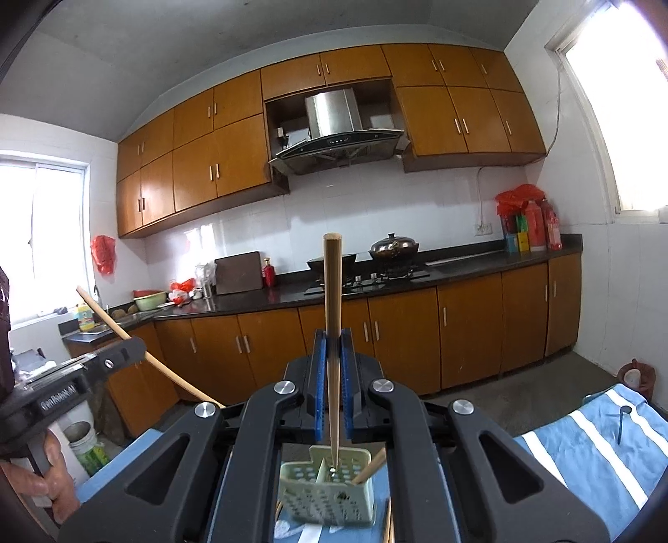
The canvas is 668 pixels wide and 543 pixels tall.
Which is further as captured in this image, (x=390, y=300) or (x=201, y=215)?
(x=201, y=215)

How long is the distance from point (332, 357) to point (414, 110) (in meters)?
1.754

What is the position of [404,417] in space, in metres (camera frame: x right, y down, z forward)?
(0.020, 0.041, 0.063)

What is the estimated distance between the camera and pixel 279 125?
1.797 meters

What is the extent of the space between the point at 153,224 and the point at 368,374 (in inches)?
87.92

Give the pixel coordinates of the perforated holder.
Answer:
[330,497]

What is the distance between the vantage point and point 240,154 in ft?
5.039

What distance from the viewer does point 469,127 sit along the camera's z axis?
135.6 centimetres

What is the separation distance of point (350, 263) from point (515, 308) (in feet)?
3.499

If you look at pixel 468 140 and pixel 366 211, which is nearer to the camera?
pixel 468 140

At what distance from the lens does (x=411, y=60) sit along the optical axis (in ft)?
4.379

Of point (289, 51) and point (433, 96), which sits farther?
point (289, 51)

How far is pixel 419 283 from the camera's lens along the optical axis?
130.1 centimetres

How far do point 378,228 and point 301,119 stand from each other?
3.570 feet

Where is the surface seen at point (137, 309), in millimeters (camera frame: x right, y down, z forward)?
(-1752, 338, 1797)

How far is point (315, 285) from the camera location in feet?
5.542

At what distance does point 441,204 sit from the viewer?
1.787 m

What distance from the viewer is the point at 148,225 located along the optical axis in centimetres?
171.5

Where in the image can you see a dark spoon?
(626, 410)
